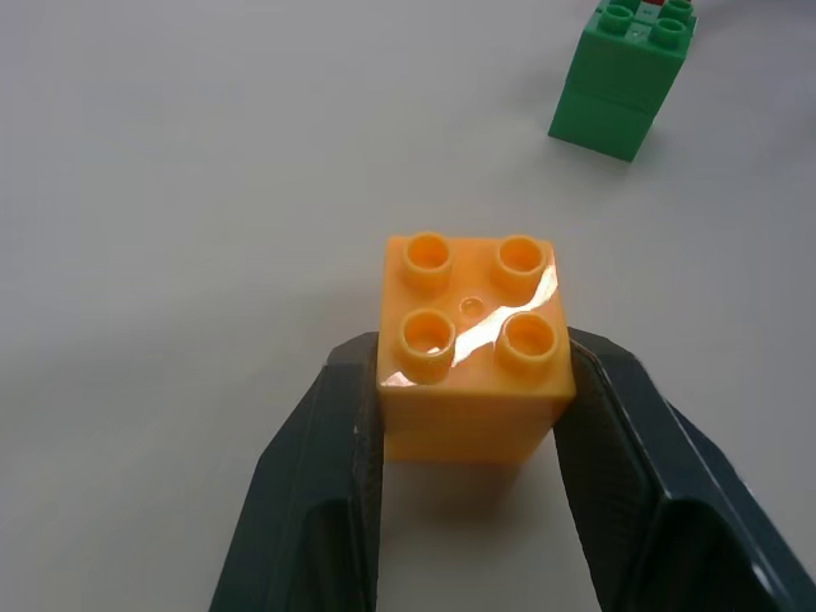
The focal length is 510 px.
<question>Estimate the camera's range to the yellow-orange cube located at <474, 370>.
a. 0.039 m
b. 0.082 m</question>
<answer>b</answer>
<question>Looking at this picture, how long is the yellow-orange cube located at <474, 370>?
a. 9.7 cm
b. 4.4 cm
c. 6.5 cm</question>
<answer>b</answer>
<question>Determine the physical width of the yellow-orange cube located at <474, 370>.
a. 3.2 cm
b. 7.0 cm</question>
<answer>a</answer>
